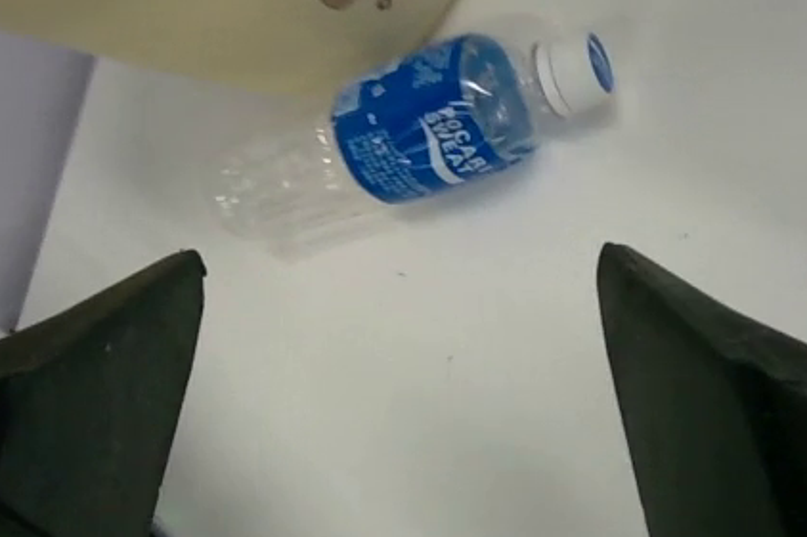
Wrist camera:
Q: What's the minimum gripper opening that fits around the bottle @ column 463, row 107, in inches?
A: 2.3 inches
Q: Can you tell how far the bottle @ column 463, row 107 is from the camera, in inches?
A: 12.0 inches
